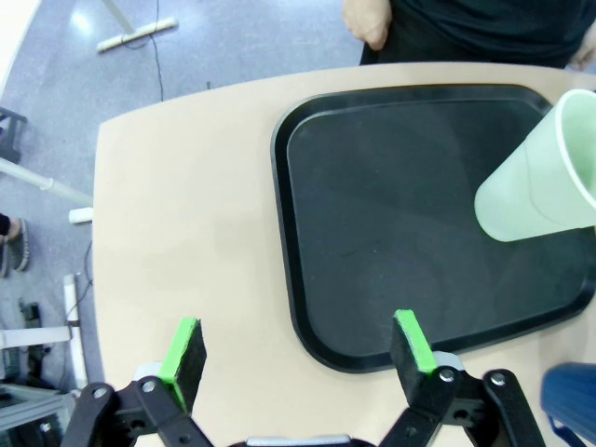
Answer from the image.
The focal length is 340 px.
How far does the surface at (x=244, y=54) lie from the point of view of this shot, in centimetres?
135.5 cm.
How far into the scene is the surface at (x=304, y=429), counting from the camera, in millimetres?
It's 278 mm away.
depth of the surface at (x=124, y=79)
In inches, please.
I'd say 55.4 in.
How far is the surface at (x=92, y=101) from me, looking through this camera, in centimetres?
140.7 cm.
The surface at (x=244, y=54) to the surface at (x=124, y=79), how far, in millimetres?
Around 626 mm, point to point.
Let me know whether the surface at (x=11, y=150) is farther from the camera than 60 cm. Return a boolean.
true
